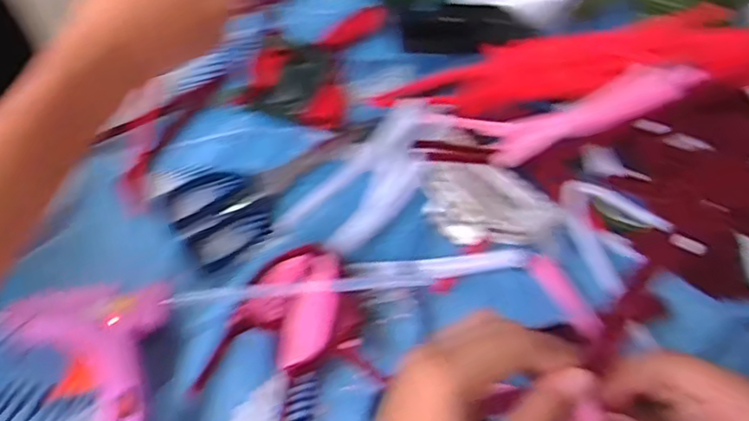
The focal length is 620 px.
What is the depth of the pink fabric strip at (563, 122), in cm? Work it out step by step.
Edge pixels: (467, 148), (701, 82)
Actual size ≈ 18.3 cm
Size in the image = sqrt((701 - 467)^2 + (148 - 82)^2) = 243 px
Distance = focal length * actual size / size in the image = 620 * 18.3 / 243 = 46.7 cm
